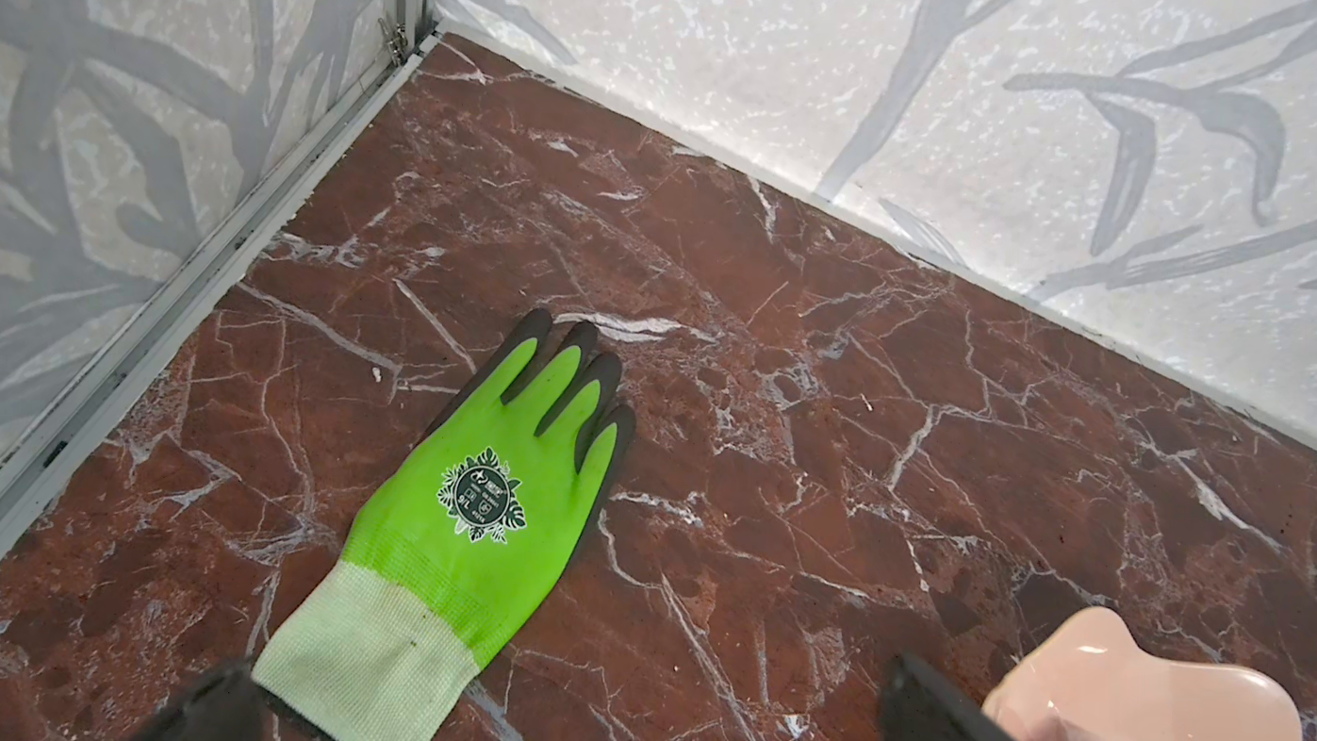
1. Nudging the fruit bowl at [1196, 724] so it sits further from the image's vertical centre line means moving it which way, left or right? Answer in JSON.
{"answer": "right"}
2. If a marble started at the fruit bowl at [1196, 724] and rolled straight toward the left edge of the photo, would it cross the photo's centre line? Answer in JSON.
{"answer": "yes"}
